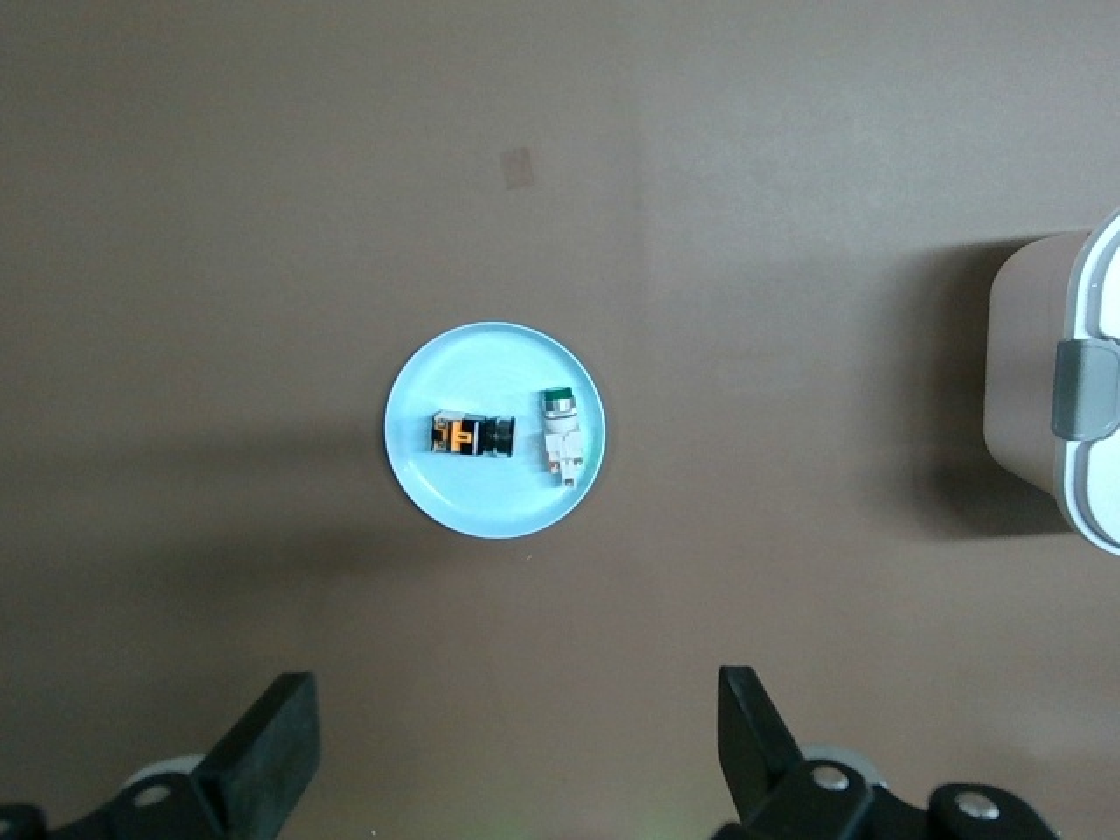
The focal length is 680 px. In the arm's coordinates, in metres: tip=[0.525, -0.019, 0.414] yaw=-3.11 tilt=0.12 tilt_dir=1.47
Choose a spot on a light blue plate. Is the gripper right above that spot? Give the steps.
Light blue plate: pixel (499, 357)
Going straight down, the gripper lands at: (560, 403)
Gap right in the image ≈ -0.050 m
Gap up in the image ≈ 0.036 m
Image right, in the arm's axes = (cos(yaw), sin(yaw)) = (cos(-3.11), sin(-3.11)) = (-1.000, -0.032)
Image up, in the arm's axes = (-sin(yaw), cos(yaw)) = (0.032, -1.000)
Move = gap right × image right + gap up × image up = -0.050 × (-1.000, -0.032) + 0.036 × (0.032, -1.000) = (0.051, -0.034) m
New position = tip + move = (0.525, -0.019) + (0.051, -0.034) = (0.576, -0.053) m
Distance to move = √(0.051² + (-0.034)²) = 0.061 m
Lined up (within 0.02 m)? 0.061 ≥ 0.02, so no
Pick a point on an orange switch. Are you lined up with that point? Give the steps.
Orange switch: pixel (469, 436)
Going straight down, the gripper lands at: (560, 403)
Gap right in the image ≈ -0.074 m
Gap up in the image ≈ -0.026 m
Image right, in the arm's axes = (cos(yaw), sin(yaw)) = (cos(-3.11), sin(-3.11)) = (-1.000, -0.032)
Image up, in the arm's axes = (-sin(yaw), cos(yaw)) = (0.032, -1.000)
Move = gap right × image right + gap up × image up = -0.074 × (-1.000, -0.032) + (-0.026) × (0.032, -1.000) = (0.073, 0.028) m
New position = tip + move = (0.525, -0.019) + (0.073, 0.028) = (0.598, 0.009) m
Distance to move = √(0.073² + 0.028²) = 0.078 m
Lined up (within 0.02 m)? 0.078 ≥ 0.02, so no
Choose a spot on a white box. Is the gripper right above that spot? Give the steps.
White box: pixel (1094, 403)
Going straight down, the gripper lands at: (560, 403)
Gap right in the image ≈ 0.338 m
Gap up in the image ≈ 0.014 m
Image right, in the arm's axes = (cos(yaw), sin(yaw)) = (cos(-3.11), sin(-3.11)) = (-1.000, -0.032)
Image up, in the arm's axes = (-sin(yaw), cos(yaw)) = (0.032, -1.000)
Move = gap right × image right + gap up × image up = 0.338 × (-1.000, -0.032) + 0.014 × (0.032, -1.000) = (-0.338, -0.025) m
New position = tip + move = (0.525, -0.019) + (-0.338, -0.025) = (0.187, -0.044) m
Distance to move = √((-0.338)² + (-0.025)²) = 0.339 m
Lined up (within 0.02 m)? 0.339 ≥ 0.02, so no
